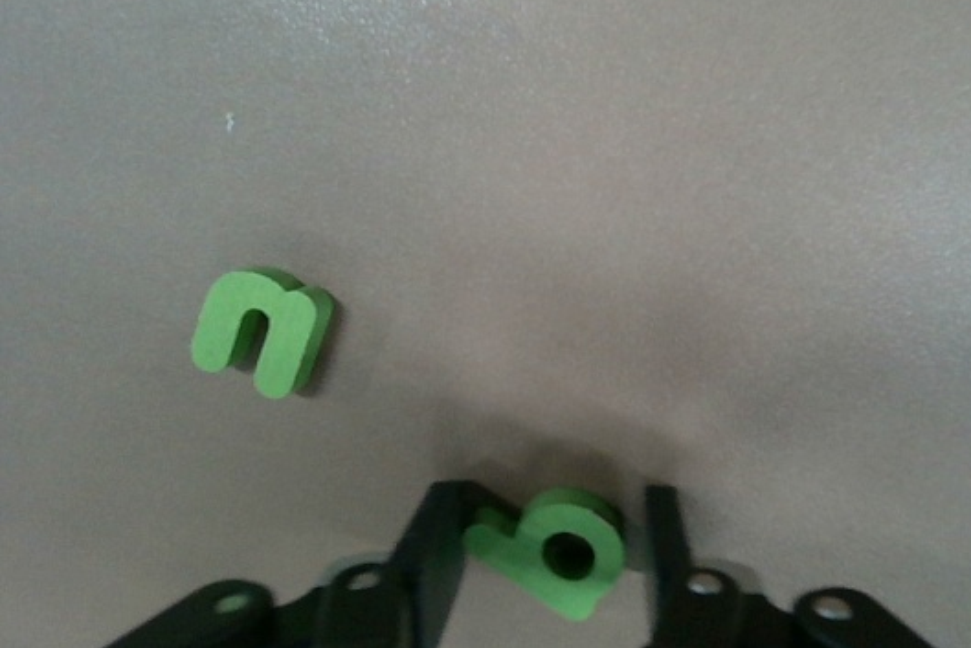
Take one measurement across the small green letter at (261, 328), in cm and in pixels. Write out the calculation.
Real span ~ 2.5 cm
Endpoints: (203, 304), (317, 352)
Span in the image = sqrt((317 - 203)**2 + (352 - 304)**2) = 124 px
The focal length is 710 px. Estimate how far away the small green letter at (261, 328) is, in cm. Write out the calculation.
Depth = focal length * real span / span in the image = 710 * 2.5 / 124 = 14.3 cm
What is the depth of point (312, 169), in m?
0.148
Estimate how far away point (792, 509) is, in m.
0.154
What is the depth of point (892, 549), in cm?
15.4
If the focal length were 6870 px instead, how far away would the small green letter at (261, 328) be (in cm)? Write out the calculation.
Depth = focal length * real span / span in the image = 6870 * 2.5 / 124 = 138.5 cm
